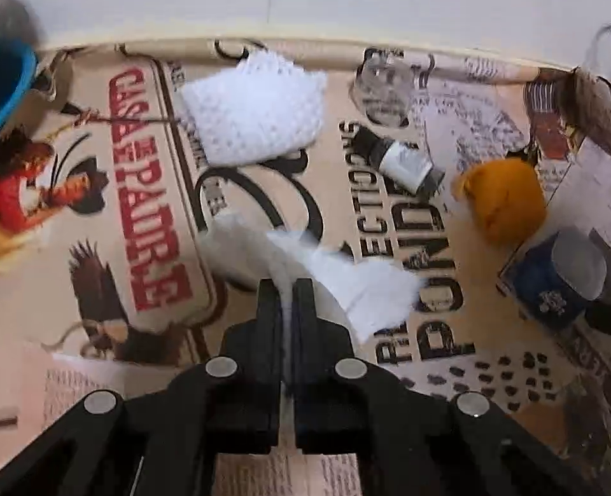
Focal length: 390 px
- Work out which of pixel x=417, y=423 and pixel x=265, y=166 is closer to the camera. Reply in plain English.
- Between pixel x=417, y=423 and pixel x=265, y=166, the lens is nearest to pixel x=417, y=423.
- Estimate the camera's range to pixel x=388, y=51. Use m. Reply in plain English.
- The depth of pixel x=388, y=51 is 0.333 meters.
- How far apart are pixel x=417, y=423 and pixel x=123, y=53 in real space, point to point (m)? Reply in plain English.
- Taking depth into account, pixel x=417, y=423 and pixel x=123, y=53 are 0.368 meters apart.
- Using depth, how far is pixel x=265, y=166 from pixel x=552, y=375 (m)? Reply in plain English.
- Measured point to point, pixel x=265, y=166 and pixel x=552, y=375 are 0.264 meters apart.
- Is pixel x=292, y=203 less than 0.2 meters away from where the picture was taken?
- No
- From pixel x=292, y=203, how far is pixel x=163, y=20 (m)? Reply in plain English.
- Straight-line distance, pixel x=292, y=203 to pixel x=163, y=20: 0.211 meters.
